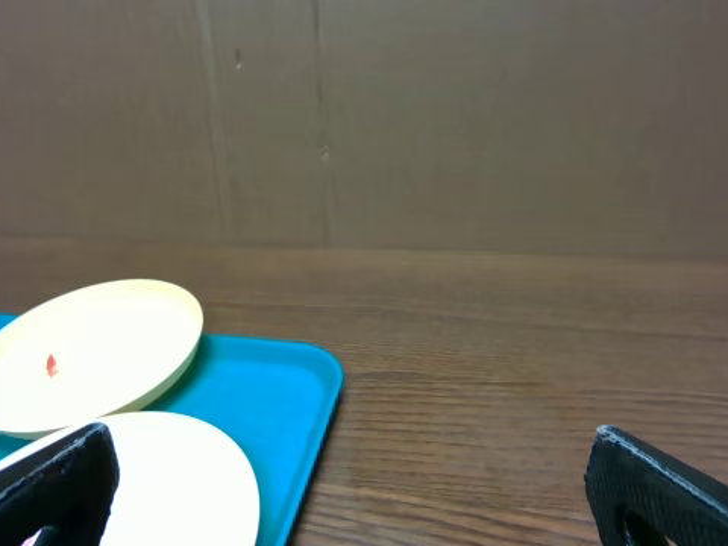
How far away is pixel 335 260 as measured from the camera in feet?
1.98

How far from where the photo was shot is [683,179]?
535 mm

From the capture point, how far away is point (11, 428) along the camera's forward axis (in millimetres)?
321

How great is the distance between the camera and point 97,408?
36.0cm

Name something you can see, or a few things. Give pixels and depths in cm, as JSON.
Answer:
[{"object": "green plate", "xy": [79, 357], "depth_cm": 41.6}, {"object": "white plate", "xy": [172, 478], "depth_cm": 30.3}, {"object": "tray", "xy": [276, 395], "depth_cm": 37.8}]

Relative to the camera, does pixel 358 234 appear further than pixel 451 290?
Yes

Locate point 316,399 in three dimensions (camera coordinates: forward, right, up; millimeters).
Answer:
(372, -36, -96)

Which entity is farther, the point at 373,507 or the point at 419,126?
the point at 419,126

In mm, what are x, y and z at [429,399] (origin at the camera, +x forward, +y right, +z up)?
(370, 49, -95)

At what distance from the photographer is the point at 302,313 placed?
493mm

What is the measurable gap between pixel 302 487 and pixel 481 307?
0.877 ft

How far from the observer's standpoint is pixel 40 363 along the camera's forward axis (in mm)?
407

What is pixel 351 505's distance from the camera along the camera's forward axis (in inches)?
11.42

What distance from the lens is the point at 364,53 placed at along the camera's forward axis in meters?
0.54

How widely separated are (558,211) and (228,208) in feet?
1.36

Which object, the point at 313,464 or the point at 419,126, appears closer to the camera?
the point at 313,464

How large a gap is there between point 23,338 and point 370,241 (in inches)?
15.21

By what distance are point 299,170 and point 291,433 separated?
1.191ft
